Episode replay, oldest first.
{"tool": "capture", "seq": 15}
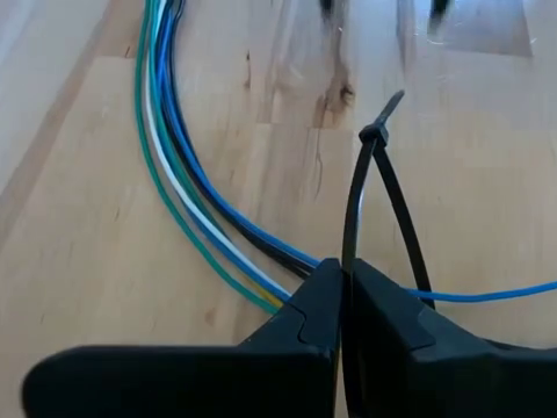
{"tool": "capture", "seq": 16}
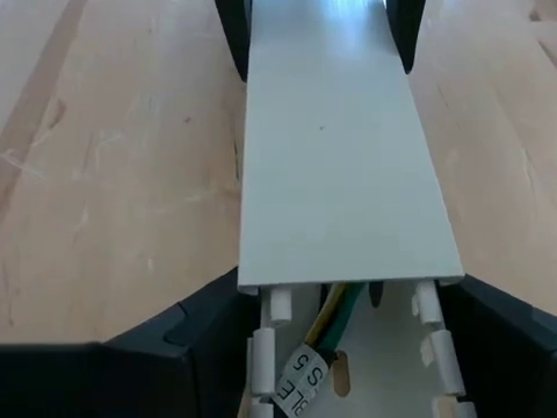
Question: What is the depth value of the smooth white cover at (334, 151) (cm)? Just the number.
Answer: 9.8

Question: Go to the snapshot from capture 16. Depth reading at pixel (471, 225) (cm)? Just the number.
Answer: 14.2

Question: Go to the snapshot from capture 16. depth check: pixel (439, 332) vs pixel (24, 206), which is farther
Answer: pixel (24, 206)

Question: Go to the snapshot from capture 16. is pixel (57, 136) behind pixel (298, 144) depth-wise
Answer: Yes.

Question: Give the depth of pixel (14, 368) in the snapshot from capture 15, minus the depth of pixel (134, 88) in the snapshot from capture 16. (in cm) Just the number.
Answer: -5.1

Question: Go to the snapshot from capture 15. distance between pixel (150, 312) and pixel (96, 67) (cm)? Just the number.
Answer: 12.8

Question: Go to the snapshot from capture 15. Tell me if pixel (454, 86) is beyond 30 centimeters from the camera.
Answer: No.

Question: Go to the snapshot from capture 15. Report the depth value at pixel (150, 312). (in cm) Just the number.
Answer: 14.2

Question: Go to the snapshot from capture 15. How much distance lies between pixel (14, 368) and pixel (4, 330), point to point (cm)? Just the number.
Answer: 1.5

